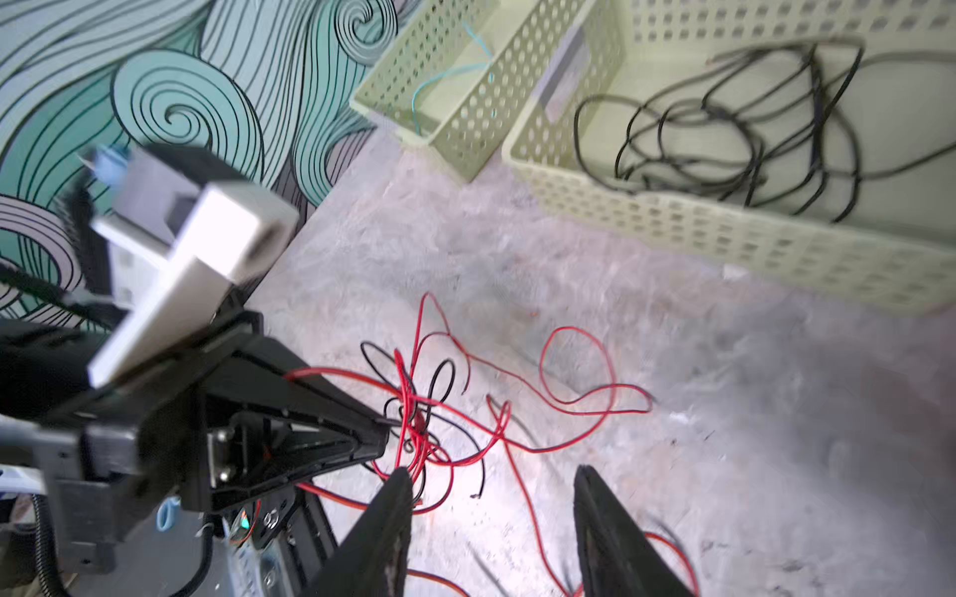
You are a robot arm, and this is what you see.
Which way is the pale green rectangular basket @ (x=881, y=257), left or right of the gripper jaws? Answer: right
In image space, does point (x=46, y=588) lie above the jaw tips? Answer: No.
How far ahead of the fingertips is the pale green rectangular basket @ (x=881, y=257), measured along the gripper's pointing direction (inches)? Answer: It's 3.9 in.
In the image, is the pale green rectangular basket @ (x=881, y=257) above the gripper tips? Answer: Yes.
